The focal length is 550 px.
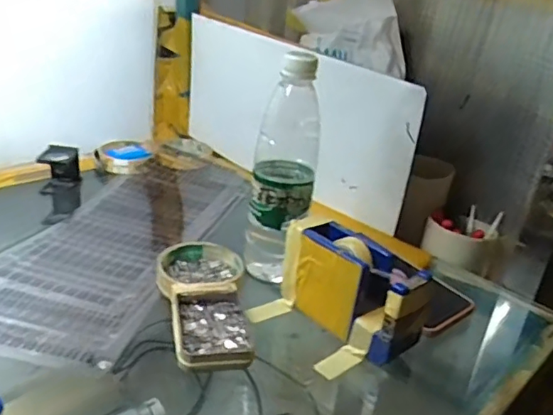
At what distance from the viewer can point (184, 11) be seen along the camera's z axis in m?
0.856

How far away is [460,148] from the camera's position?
0.747 m

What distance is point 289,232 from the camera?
1.699ft

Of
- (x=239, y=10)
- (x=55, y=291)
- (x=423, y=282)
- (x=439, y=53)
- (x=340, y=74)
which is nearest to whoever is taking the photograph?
(x=423, y=282)

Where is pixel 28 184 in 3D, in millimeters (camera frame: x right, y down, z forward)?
(-338, -32, 748)

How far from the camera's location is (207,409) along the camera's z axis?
64.4cm

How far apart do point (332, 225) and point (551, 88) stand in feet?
0.977

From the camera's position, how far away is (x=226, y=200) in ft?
2.466

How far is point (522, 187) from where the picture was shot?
2.223 ft

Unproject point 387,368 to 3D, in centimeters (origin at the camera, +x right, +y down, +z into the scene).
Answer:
(15.1, 21.8, 74.3)

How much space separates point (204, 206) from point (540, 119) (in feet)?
1.381

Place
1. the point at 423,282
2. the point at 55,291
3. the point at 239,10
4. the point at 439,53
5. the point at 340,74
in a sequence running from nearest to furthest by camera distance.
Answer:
1. the point at 423,282
2. the point at 55,291
3. the point at 340,74
4. the point at 439,53
5. the point at 239,10

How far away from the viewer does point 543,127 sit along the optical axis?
625 millimetres

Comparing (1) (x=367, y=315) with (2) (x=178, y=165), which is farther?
(2) (x=178, y=165)

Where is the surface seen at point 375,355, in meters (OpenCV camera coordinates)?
(0.085, 0.127, 0.470)

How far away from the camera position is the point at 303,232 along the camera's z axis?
1.653ft

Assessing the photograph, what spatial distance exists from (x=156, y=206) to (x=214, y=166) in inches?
5.88

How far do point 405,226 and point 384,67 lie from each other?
0.221 metres

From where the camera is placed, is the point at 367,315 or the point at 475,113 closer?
the point at 367,315

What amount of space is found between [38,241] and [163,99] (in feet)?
1.288

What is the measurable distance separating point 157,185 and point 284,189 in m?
0.284

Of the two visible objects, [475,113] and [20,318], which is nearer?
[20,318]

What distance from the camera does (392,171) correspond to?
0.663m
